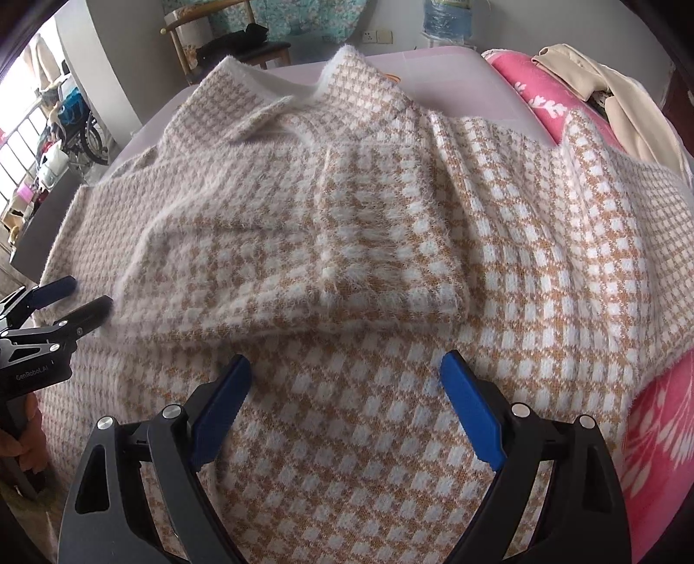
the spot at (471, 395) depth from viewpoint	8.1 centimetres
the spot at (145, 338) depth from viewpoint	11.7 centimetres
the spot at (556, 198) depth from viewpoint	12.8 centimetres
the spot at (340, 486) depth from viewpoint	9.2 centimetres
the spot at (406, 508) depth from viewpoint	8.3 centimetres
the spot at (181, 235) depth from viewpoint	14.3 centimetres
